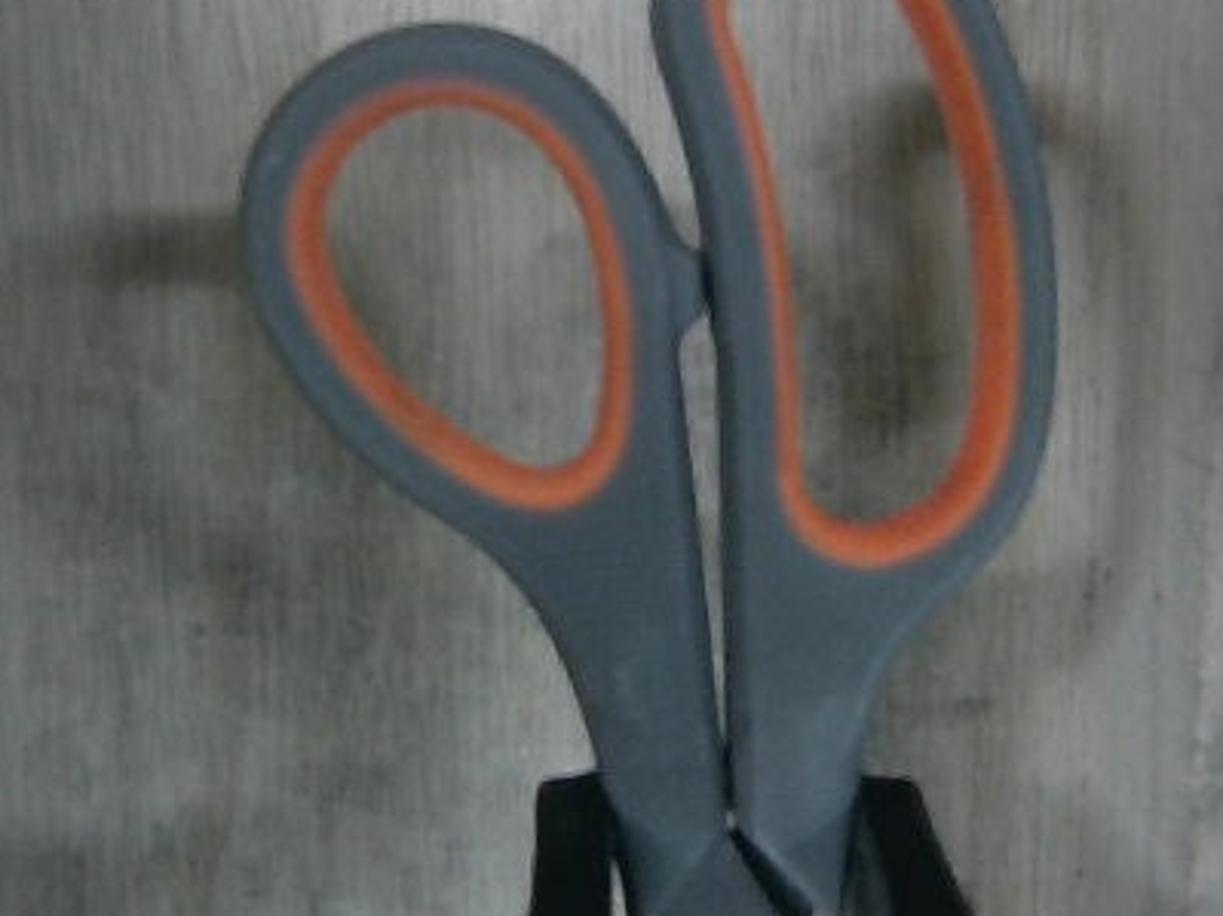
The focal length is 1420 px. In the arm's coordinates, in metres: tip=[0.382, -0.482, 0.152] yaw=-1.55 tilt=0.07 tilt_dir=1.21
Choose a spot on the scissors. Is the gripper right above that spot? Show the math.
Scissors: at (734, 813)
Where the gripper would land: (728, 863)
Offset right in the picture ≈ 0.001 m
Offset up in the picture ≈ 0.013 m
Picture right, in the arm's axes = (cos(yaw), sin(yaw)) = (cos(-1.55), sin(-1.55)) = (0.021, -1.000)
Picture up, in the arm's axes = (-sin(yaw), cos(yaw)) = (1.000, 0.021)
Move = offset right × picture right + offset up × picture up = 0.001 × (0.021, -1.000) + 0.013 × (1.000, 0.021) = (0.013, -0.001) m
New position = tip + move = (0.382, -0.482) + (0.013, -0.001) = (0.395, -0.483) m
Length of the move = √(0.013² + (-0.001)²) = 0.013 m
Lined up (within 0.02 m)? 0.013 < 0.02, so yes
